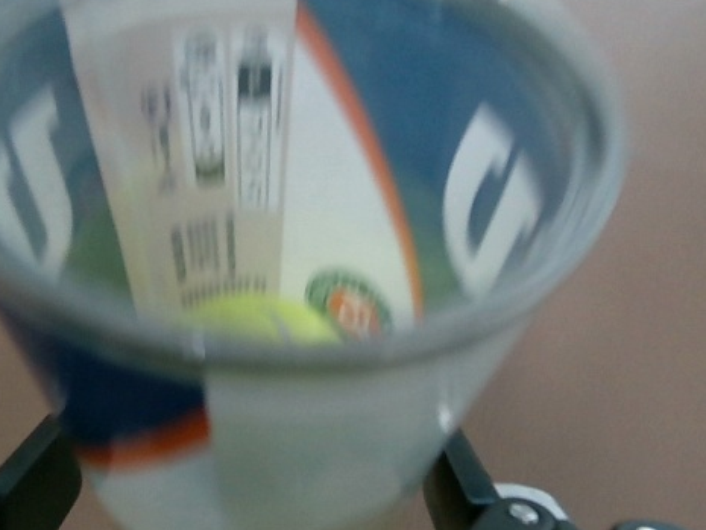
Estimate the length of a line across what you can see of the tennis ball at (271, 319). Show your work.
True span ≈ 5.3 cm
Endpoints: (196, 307), (335, 330)
Span in pixels = √((335 − 196)² + (330 − 307)²) = 141 px
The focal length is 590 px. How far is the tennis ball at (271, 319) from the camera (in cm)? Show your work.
Depth = focal length × true span ÷ span in pixels = 590 × 5.3 ÷ 141 = 22.2 cm
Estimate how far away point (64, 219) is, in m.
0.166
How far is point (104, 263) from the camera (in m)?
0.185
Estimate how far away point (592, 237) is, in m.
0.309
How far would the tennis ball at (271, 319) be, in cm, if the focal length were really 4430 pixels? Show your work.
Depth = focal length × true span ÷ span in pixels = 4430 × 5.3 ÷ 141 = 166.5 cm
